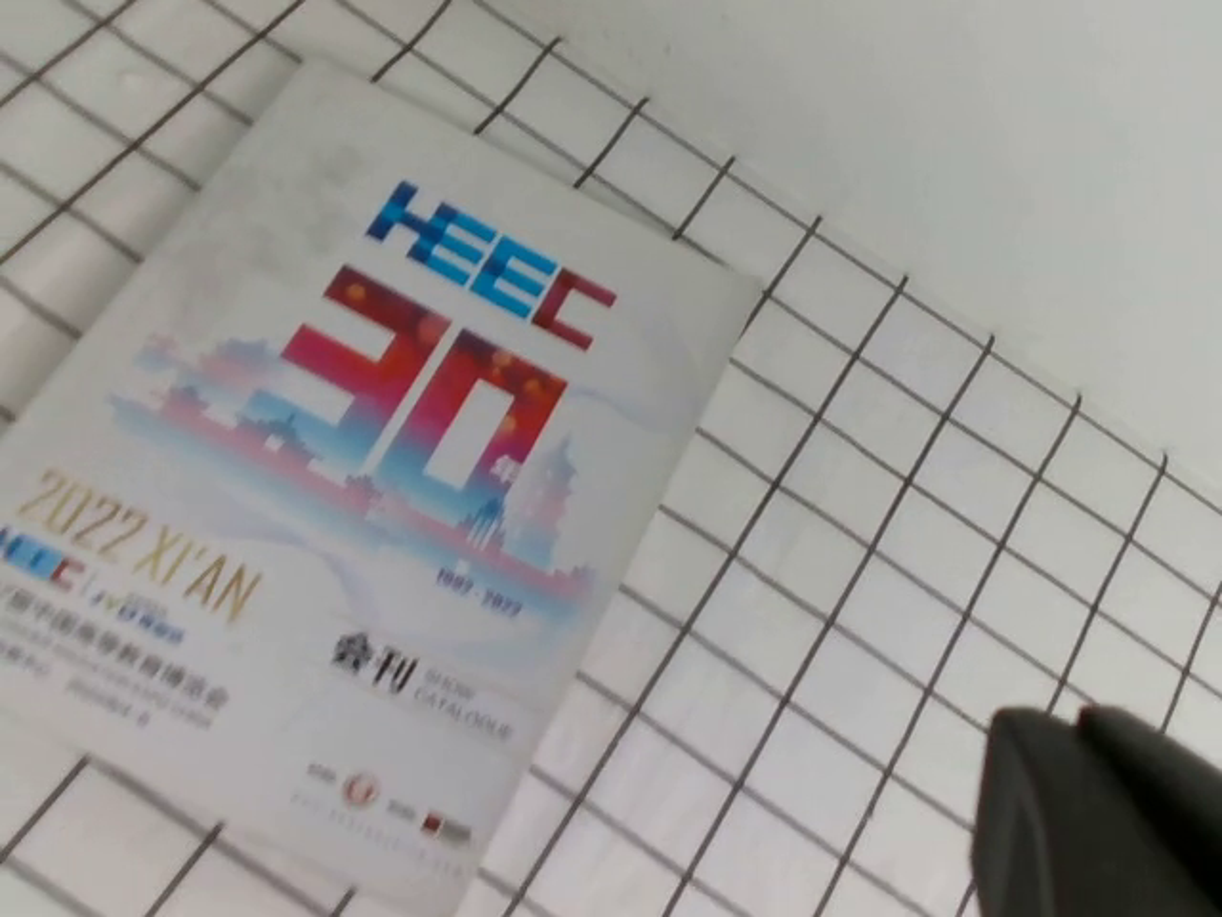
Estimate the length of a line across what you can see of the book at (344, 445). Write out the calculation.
Actual size ≈ 29.0 cm
Opposite edges: (167, 795), (495, 150)
Apparent size = √((495 − 167)² + (795 − 150)²) = 724 px
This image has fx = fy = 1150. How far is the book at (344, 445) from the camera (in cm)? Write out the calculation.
Distance from the camera = focal length × actual size / apparent size = 1150 × 29.0 / 724 = 46.1 cm
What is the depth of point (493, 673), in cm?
42.0
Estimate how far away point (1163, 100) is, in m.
0.414
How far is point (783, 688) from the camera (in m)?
0.461
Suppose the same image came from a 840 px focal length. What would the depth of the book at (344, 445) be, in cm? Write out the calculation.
Distance from the camera = focal length × actual size / apparent size = 840 × 29.0 / 724 = 33.6 cm
